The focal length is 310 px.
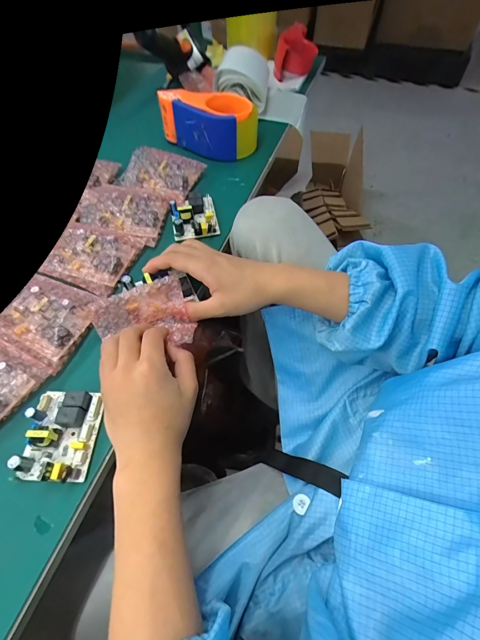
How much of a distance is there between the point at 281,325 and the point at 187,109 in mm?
371

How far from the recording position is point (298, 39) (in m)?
0.726

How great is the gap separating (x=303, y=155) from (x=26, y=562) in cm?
80.4

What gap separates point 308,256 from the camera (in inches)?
15.22

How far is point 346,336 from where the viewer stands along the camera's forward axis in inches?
12.50

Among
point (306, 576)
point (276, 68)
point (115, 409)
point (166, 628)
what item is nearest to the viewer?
point (166, 628)

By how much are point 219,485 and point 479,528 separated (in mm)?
274

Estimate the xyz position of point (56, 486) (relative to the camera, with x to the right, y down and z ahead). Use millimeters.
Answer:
(-162, 147, 276)

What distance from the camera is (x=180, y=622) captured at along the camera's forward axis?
0.659 ft

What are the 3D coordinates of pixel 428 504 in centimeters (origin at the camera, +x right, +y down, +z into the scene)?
(14.3, 14.0, 23.8)

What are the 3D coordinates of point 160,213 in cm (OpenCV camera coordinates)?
(-11.3, -15.1, 44.3)

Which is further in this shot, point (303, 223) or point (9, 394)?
point (303, 223)

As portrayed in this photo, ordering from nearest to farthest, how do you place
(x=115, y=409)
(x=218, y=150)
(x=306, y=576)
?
(x=115, y=409), (x=306, y=576), (x=218, y=150)

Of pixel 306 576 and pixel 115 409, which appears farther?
pixel 306 576

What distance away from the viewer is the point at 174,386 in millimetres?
285

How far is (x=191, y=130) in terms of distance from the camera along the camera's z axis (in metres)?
0.512

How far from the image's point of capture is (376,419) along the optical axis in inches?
12.09

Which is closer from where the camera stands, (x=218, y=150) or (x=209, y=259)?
(x=209, y=259)

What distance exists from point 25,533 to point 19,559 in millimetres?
17

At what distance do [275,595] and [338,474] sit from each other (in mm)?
138

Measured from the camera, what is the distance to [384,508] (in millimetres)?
254

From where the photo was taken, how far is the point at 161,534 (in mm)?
229

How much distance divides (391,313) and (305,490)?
0.706 feet
